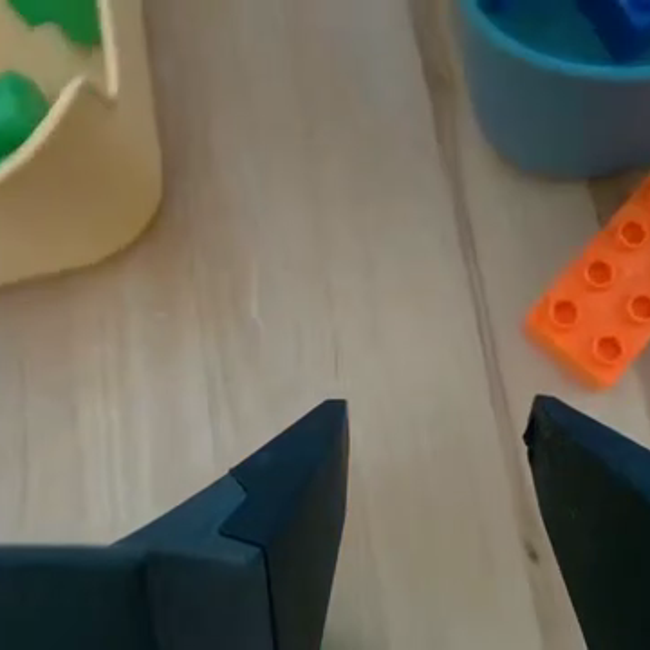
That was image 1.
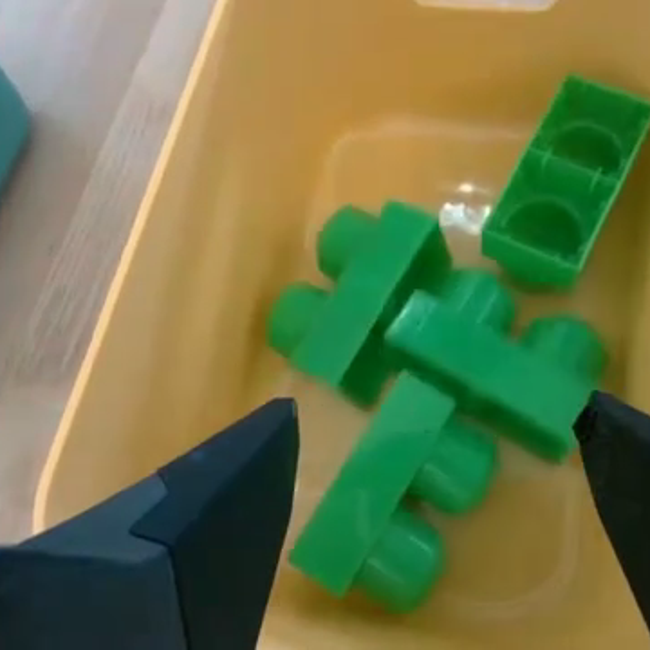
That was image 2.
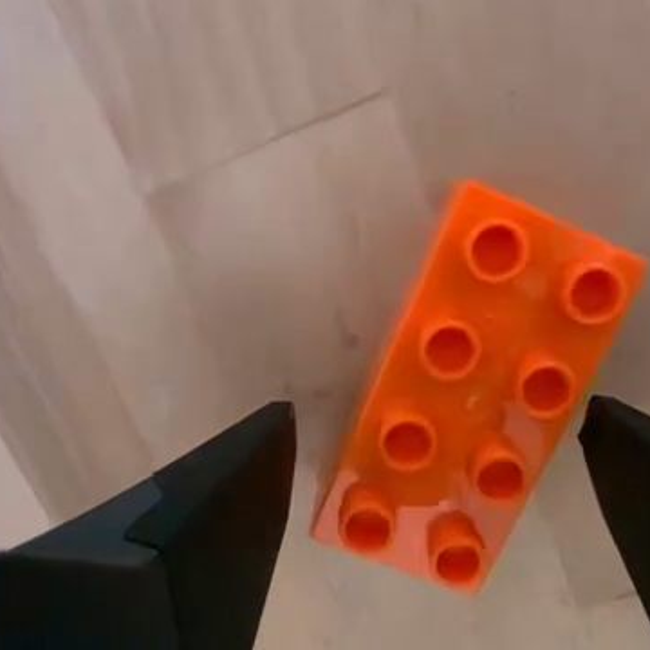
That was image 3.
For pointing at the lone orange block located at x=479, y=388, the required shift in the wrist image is up.
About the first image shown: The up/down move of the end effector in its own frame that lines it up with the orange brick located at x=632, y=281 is 0.8cm up.
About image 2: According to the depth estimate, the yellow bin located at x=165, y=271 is 15.7cm from the camera.
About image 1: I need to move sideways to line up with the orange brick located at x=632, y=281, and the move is 6.6cm to the right.
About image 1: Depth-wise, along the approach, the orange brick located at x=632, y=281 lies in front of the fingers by 7.8cm.
